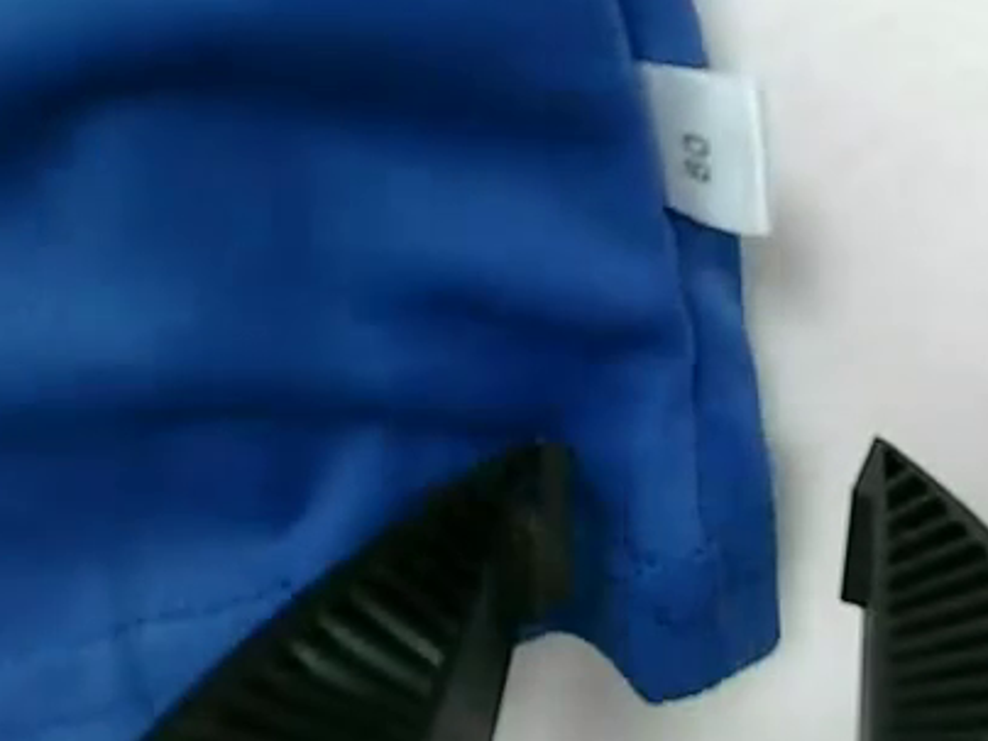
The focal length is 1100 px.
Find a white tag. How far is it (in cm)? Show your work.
Location: (710, 157)
Endpoints: (698, 69), (714, 229)
Apparent size = √((714 - 698)² + (229 - 69)²) = 161 px
True size ≈ 1.8 cm
Depth = focal length × true size / apparent size = 1100 × 1.8 / 161 = 12.3 cm
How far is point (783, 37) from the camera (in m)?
0.120
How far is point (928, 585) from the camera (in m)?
0.103
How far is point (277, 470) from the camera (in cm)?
12.8
